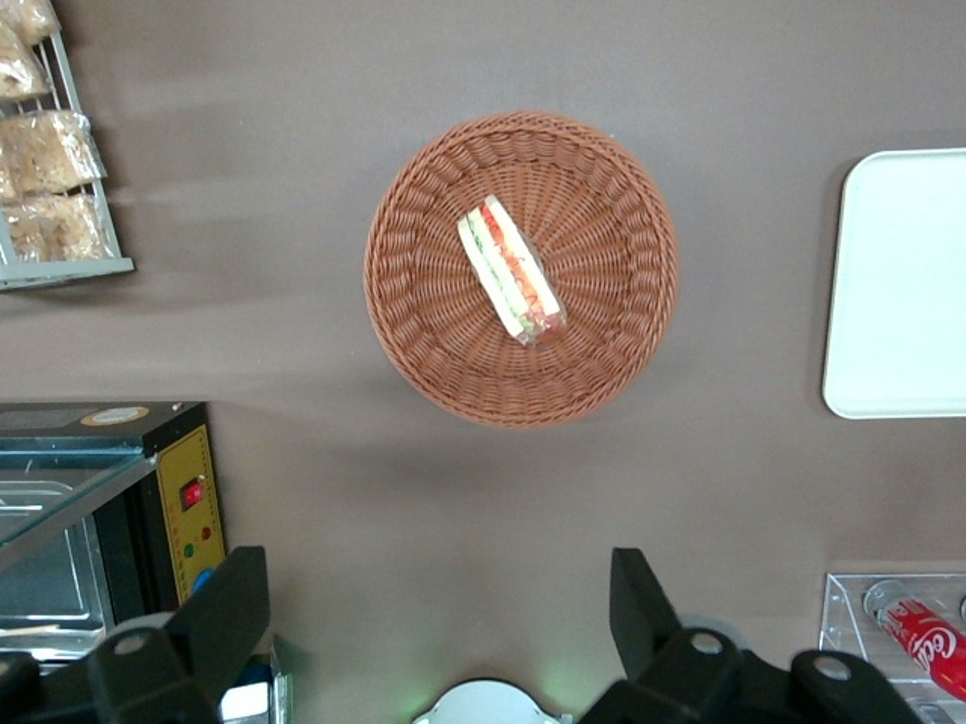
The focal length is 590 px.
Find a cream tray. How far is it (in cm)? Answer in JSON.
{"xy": [906, 287], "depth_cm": 58.5}
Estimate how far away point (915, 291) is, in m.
0.585
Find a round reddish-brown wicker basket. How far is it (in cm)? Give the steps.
Pixel: (423, 346)
Edge pixels: (521, 112), (521, 426)
Apparent span = 426 - 112 = 314 px
Physical span: about 29.1 cm
Distance = focal length * physical span / apparent span = 590 * 29.1 / 314 = 54.7 cm
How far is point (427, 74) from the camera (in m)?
0.564
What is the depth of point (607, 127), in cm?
56.6
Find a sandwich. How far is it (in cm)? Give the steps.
Pixel: (512, 272)
Edge pixels: (482, 284), (535, 255)
Apparent span = sqrt((535 - 482)^2 + (284 - 255)^2) = 60 px
Physical span: about 5.2 cm
Distance = focal length * physical span / apparent span = 590 * 5.2 / 60 = 51.1 cm
